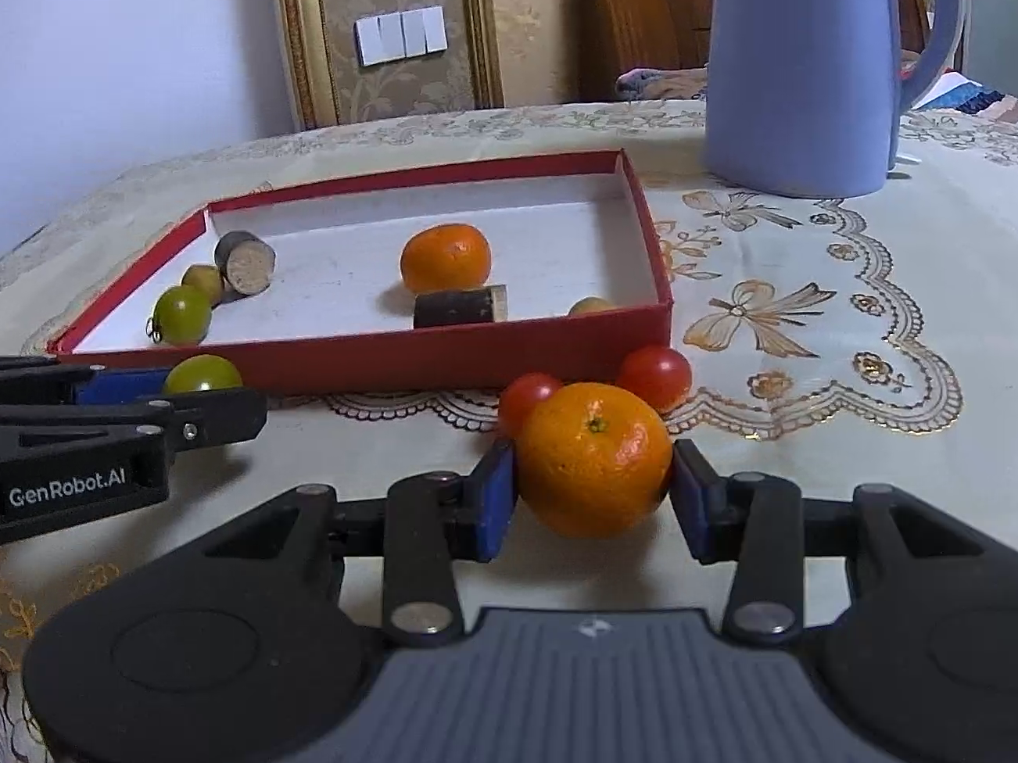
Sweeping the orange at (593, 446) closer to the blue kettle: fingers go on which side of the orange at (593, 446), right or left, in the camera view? left
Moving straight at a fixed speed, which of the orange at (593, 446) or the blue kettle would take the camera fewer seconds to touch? the orange
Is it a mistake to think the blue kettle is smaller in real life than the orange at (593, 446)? yes
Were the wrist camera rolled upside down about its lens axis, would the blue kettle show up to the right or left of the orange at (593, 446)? left
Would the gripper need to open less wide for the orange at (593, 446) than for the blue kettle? yes
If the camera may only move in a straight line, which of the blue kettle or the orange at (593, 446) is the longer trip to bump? the blue kettle
